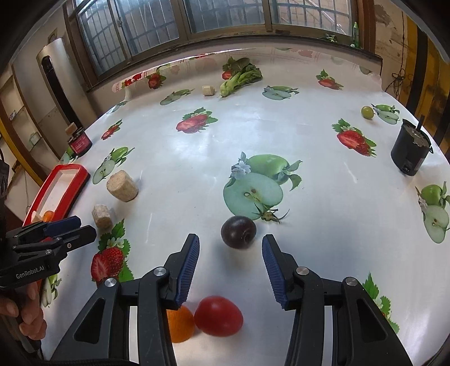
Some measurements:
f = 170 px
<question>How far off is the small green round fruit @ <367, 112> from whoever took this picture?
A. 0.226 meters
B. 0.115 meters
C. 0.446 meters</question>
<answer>A</answer>
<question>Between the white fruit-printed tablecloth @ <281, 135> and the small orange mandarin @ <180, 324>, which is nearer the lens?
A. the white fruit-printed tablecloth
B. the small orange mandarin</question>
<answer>B</answer>
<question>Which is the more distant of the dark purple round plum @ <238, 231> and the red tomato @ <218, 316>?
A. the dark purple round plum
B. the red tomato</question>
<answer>A</answer>
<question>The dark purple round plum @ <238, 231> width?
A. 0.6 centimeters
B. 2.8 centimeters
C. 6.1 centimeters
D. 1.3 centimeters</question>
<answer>B</answer>
